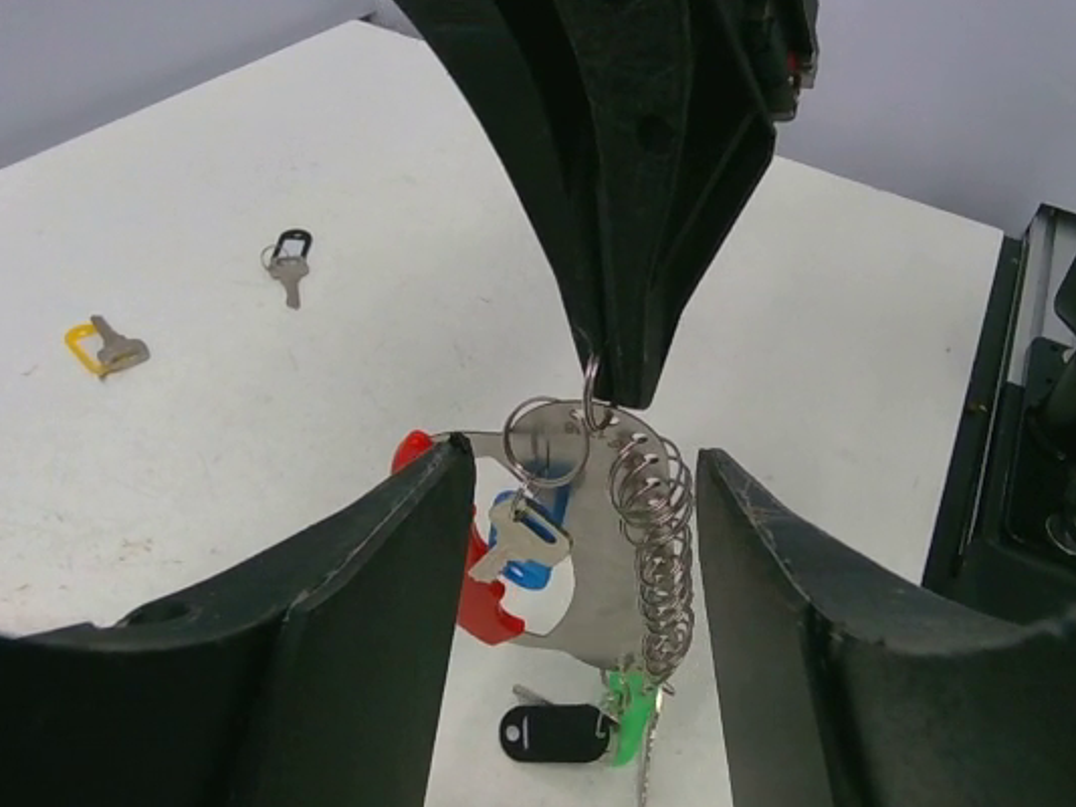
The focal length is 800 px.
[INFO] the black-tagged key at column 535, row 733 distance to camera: 0.332 meters
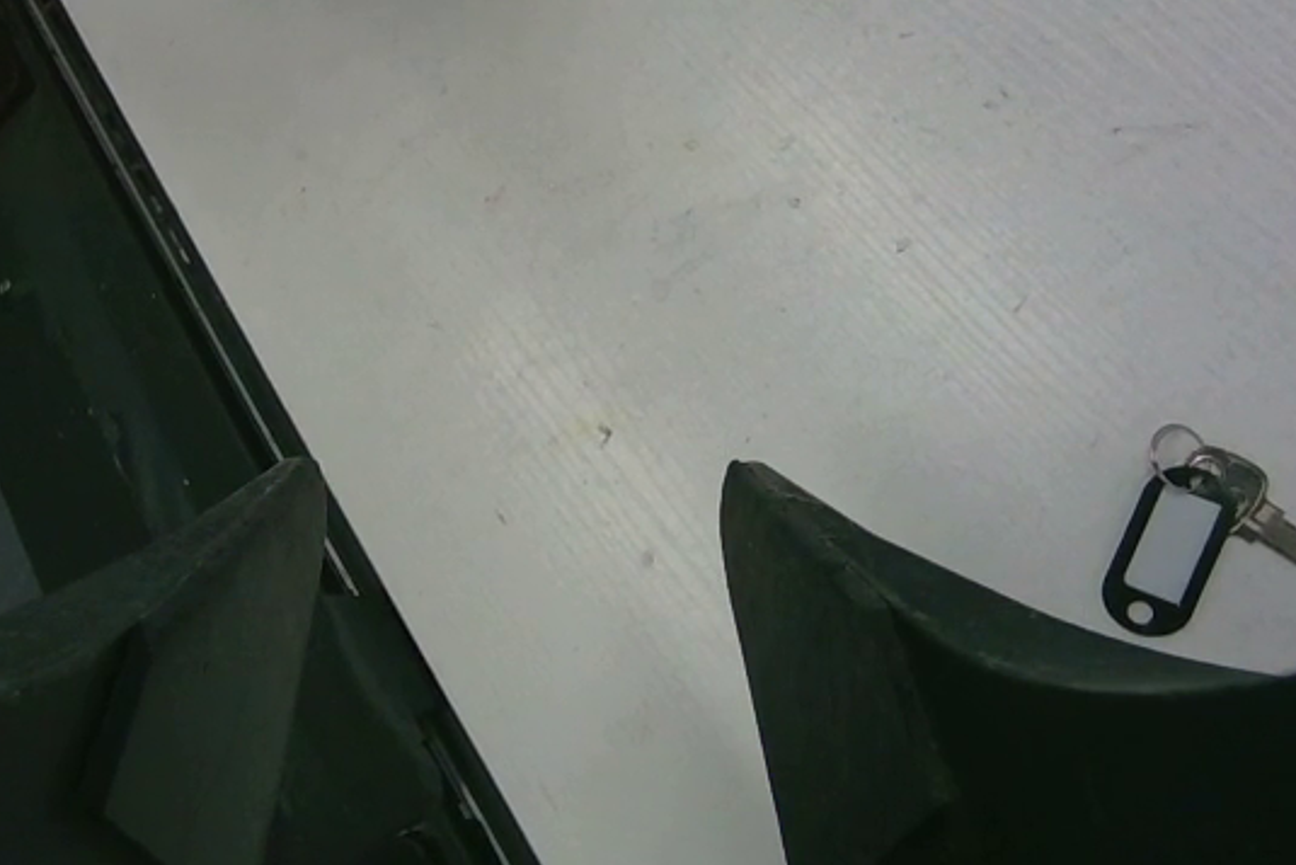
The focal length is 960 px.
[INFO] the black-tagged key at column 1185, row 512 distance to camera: 0.261 meters
